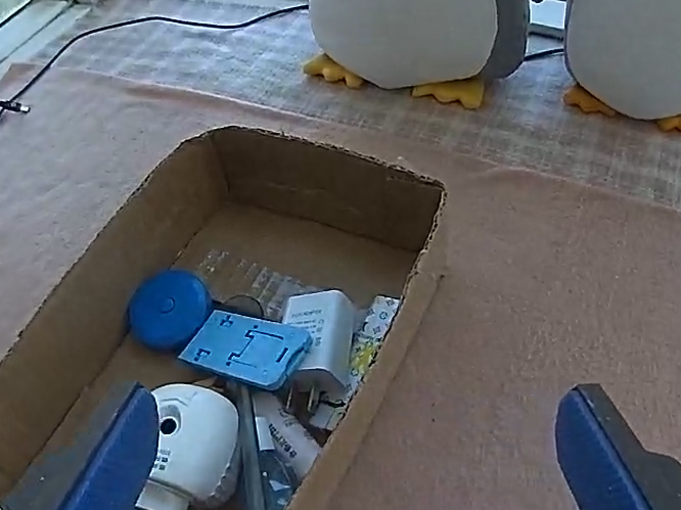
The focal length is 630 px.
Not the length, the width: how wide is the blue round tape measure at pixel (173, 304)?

Close to 5.1 centimeters.

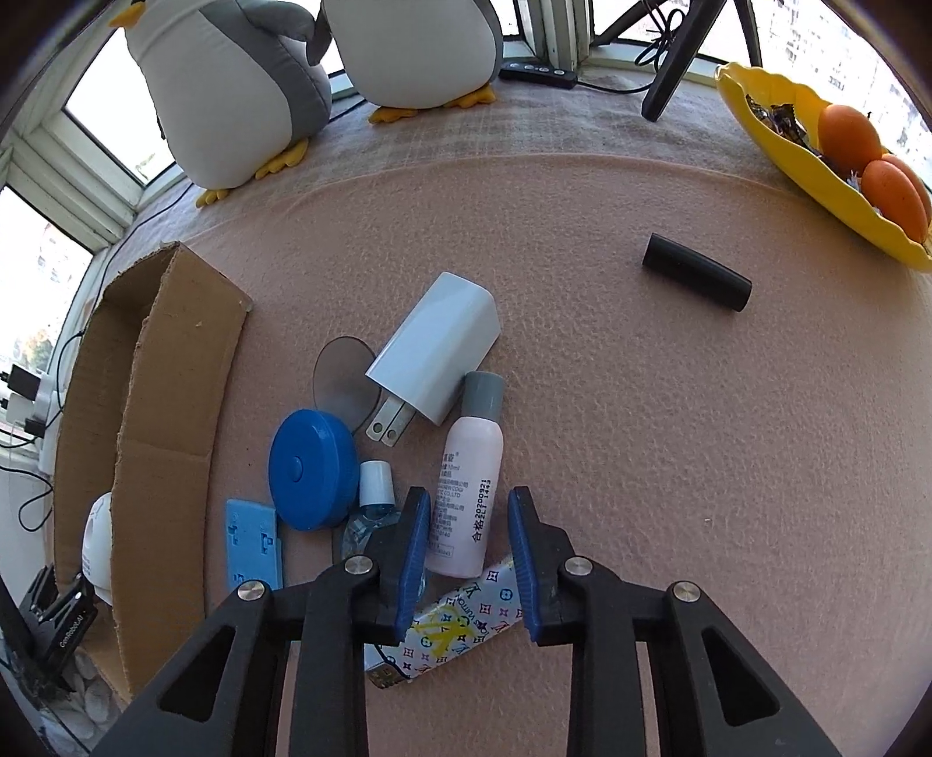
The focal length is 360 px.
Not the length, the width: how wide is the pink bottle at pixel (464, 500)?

Close to 1.9 centimeters.

